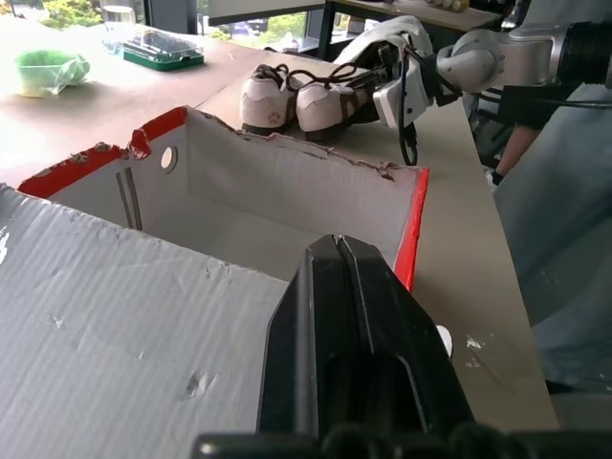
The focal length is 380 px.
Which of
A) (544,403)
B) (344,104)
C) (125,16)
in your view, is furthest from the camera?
(125,16)

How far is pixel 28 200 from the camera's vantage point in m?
0.14

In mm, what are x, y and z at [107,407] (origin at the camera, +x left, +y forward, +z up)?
(51, 97, -46)

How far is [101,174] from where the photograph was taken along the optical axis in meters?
0.23

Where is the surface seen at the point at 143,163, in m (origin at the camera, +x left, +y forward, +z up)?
(0.112, 0.261, 0.047)

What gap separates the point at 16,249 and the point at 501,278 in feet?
1.01

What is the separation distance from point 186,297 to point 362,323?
7.1 centimetres

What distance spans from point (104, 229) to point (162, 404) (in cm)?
6.7

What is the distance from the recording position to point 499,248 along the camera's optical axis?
1.082 ft

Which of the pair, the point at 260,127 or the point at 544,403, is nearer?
the point at 544,403

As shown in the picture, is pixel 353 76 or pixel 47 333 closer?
pixel 47 333

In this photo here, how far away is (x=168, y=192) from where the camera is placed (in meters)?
0.30

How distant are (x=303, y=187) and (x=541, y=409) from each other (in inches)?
8.17

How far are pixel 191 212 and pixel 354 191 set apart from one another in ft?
0.44

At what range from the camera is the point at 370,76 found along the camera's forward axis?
1.462 ft

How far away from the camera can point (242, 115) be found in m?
0.45

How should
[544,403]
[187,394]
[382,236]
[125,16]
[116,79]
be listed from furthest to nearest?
[125,16] → [116,79] → [382,236] → [544,403] → [187,394]

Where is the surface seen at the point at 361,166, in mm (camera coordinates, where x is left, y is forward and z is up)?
(-40, 263, 45)

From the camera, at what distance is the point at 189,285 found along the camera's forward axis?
0.388 feet

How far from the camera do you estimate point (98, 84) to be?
524 mm

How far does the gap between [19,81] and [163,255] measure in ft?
1.53

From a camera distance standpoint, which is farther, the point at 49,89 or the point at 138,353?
the point at 49,89

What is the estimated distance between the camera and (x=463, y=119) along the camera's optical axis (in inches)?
23.60
